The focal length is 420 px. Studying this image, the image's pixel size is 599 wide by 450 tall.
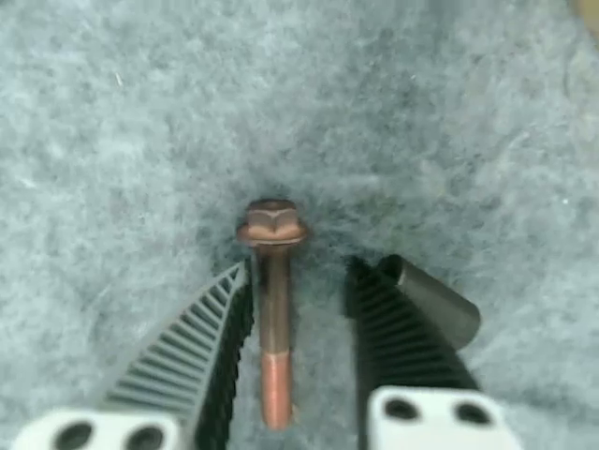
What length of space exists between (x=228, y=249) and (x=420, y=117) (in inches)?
2.82

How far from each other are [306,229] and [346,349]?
52 mm

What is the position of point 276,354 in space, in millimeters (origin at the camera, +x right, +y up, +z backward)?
(-5, -39, -127)

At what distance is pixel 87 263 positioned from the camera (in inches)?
5.05

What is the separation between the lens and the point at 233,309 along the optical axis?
107mm

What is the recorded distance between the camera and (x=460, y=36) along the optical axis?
12.5cm

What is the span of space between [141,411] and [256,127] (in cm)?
7.9

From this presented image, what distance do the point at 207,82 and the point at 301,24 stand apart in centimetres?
3.1

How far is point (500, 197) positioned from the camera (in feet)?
0.459

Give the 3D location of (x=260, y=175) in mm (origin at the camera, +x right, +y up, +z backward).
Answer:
(-10, 14, -128)

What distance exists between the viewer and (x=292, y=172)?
12.9cm

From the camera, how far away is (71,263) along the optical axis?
128 mm

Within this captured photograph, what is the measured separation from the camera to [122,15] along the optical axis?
0.112m

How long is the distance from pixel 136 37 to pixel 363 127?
6.8cm

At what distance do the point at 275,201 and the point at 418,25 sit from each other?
6.5cm

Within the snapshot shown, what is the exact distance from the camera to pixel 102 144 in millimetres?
119

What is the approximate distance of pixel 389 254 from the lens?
0.140m

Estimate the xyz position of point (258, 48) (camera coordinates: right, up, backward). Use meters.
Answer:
(-0.009, 0.048, -0.118)
